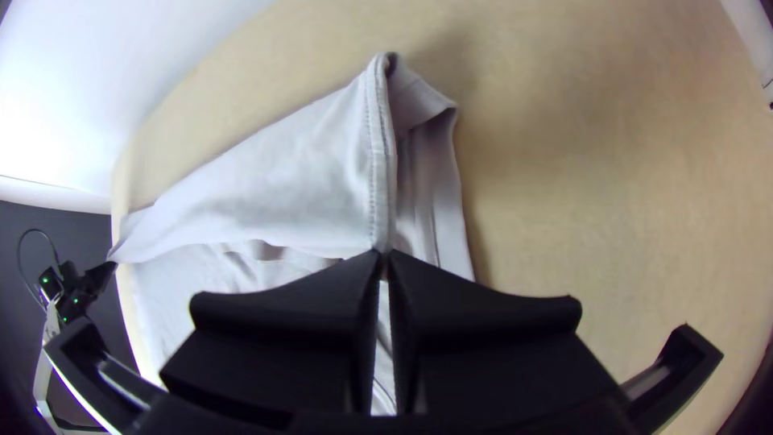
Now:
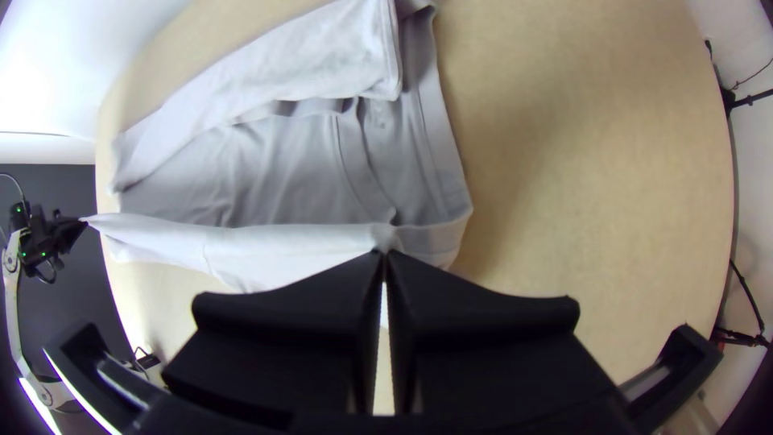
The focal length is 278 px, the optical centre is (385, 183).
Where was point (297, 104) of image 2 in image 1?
[283, 249]
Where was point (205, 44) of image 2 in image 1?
[191, 139]
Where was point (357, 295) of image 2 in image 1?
on the gripper
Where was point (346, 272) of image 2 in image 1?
on the gripper
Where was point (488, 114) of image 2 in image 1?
[529, 276]
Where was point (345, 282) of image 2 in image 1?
on the gripper
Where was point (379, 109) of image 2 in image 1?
hidden
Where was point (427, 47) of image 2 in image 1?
[445, 177]
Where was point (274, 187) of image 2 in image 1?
hidden
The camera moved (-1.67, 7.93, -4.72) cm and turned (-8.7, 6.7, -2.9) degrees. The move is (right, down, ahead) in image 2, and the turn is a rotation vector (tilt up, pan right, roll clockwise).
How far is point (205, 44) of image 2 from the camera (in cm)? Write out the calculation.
Match in image 1: (191, 139)
Lens distortion: too large to triangulate
Depth by eye ≈ 26.8 cm
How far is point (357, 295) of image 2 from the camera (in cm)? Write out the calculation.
Match in image 1: it moves with the camera, so can't triangulate
Depth by eye ≈ 5.6 cm
